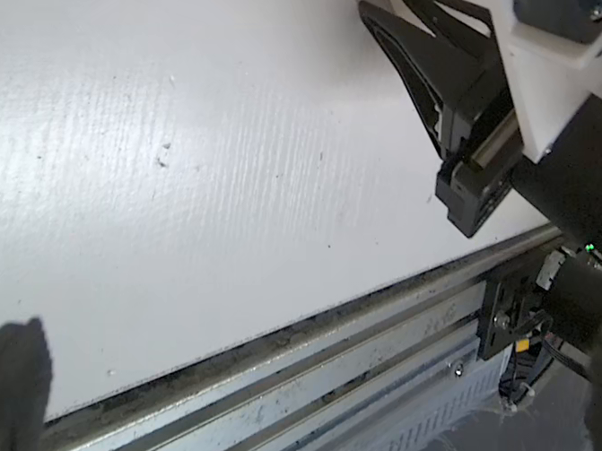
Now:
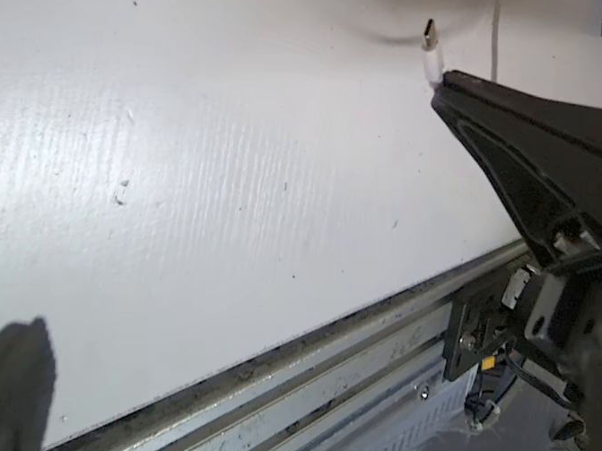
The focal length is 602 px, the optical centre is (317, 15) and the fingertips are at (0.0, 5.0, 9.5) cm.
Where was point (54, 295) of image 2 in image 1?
[100, 252]
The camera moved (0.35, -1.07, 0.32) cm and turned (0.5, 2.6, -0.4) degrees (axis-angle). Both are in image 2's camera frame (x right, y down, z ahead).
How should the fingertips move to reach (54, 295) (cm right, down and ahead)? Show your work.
Same point in image 1: (100, 252)
Lens distortion: small
With the camera's turn undone = (100, 252) rotated by (-0.5, -2.6, 0.4) degrees = (66, 261)
Shift in y = 261 - 295 = -34 px
Pixels from centre = 261 - 15 = 246 px
Depth = (focal length * move down - pixels from centre * move ahead) / shift = (602 * (-1.07) - 246 * 0.32) / (-34) = (-644.14 - 78.72) / (-34) = -722.86 / (-34) = 21.3 cm
Right of the camera: about -9.3 cm
Down from the camera: about 9.3 cm
From the fingertips = (right, down, depth) - fingertips = (-9.3, 9.3, 21.3) - (0.0, 5.0, 9.5) = (-9.3, 4.3, 11.8) cm
Between the fingers? no
